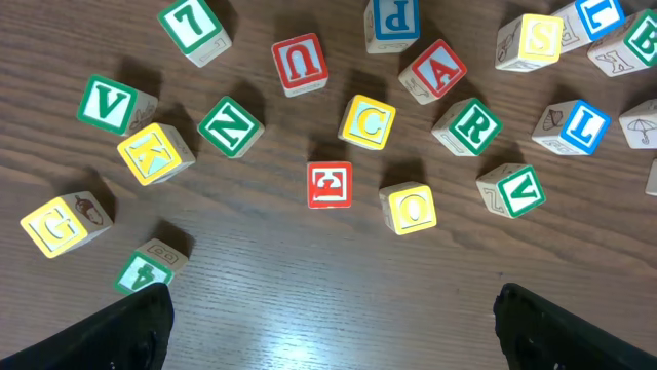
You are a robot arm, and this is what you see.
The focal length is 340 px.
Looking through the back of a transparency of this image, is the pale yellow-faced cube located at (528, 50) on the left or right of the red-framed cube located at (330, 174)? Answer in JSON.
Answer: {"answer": "left"}
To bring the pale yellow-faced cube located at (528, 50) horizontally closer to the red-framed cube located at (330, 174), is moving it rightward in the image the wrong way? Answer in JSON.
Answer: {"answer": "yes"}
